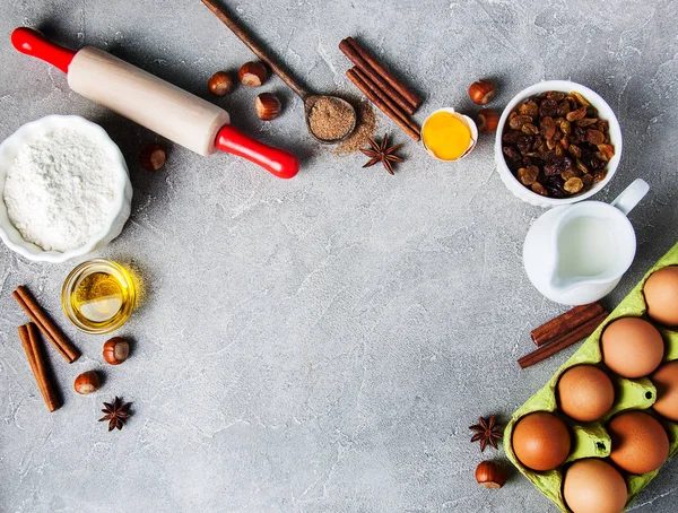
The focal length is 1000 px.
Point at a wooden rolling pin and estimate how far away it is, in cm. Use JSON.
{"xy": [154, 102], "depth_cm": 75.5}
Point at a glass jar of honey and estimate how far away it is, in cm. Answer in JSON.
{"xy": [98, 296], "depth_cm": 78.7}
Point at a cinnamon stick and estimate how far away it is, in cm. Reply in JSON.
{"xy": [563, 341], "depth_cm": 77.2}
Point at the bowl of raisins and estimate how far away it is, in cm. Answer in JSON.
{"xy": [557, 144], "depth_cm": 74.9}
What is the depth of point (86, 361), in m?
0.795
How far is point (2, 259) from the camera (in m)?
0.799
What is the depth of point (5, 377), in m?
0.797
